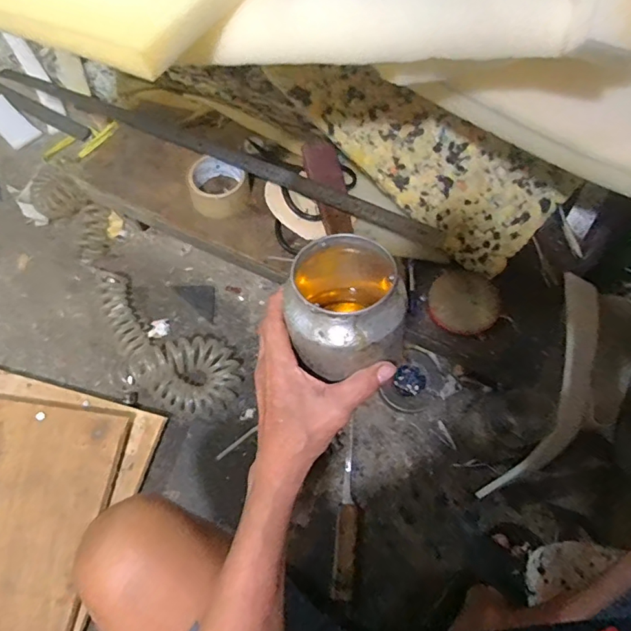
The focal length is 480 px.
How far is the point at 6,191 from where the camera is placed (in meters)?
1.031

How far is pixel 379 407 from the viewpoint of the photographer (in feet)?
2.817

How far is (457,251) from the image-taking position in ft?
2.342

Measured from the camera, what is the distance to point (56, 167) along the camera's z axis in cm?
101.8

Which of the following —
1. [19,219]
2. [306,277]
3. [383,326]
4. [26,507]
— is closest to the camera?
[383,326]

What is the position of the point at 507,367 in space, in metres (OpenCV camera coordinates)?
(0.276, 0.075, 0.687)

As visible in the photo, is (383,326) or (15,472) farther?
(15,472)

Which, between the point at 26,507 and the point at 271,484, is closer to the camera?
the point at 271,484

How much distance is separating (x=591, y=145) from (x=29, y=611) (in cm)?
93.7

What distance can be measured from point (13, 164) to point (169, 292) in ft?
1.569

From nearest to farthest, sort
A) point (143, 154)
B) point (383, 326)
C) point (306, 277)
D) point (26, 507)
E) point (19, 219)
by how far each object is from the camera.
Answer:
point (383, 326)
point (306, 277)
point (26, 507)
point (143, 154)
point (19, 219)

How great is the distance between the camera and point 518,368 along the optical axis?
27.03 inches

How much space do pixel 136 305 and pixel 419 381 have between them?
55.9 cm

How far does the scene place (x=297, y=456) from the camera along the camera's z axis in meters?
0.371

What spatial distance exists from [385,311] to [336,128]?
38.4cm

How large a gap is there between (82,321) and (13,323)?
5.32 inches

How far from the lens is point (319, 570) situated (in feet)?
2.444

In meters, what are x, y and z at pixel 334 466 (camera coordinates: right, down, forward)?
(0.032, 0.256, 0.812)

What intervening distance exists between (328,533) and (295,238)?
0.477 m

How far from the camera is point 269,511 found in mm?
368

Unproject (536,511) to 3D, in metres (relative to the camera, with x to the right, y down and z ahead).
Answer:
(0.360, 0.318, 0.778)

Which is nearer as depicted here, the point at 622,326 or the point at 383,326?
the point at 383,326

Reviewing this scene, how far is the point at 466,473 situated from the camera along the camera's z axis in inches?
31.93
